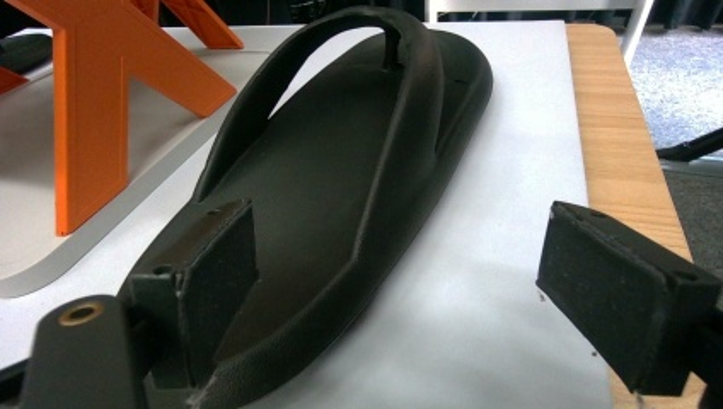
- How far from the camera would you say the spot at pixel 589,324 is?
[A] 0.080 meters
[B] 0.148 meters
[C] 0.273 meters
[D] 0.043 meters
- [A]
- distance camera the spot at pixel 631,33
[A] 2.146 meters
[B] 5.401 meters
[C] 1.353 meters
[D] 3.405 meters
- [C]
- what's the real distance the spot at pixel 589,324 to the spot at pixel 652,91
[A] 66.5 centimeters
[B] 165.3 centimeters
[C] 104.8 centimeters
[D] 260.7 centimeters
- [B]
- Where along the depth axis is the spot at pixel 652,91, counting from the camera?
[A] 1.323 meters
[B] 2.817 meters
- [A]
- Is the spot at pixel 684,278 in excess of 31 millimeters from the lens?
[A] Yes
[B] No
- [A]
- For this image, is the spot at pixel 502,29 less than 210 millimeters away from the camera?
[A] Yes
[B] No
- [B]
